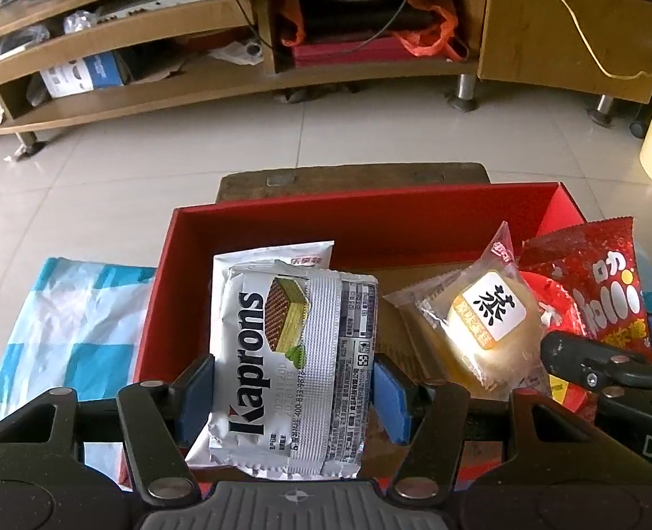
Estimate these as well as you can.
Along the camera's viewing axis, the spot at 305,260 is 23 cm out.
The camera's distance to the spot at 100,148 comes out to 88 cm.
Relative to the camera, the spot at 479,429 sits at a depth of 9 cm.
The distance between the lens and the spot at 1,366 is 27 cm.
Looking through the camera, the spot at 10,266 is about 69 cm away.
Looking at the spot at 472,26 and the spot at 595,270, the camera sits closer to the spot at 595,270.
